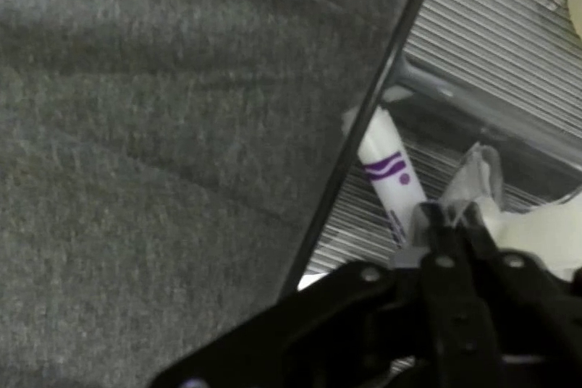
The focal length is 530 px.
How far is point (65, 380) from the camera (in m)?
0.190
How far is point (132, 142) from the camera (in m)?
0.180
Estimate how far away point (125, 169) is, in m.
0.181
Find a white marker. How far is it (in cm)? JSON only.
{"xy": [386, 166], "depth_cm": 18.5}
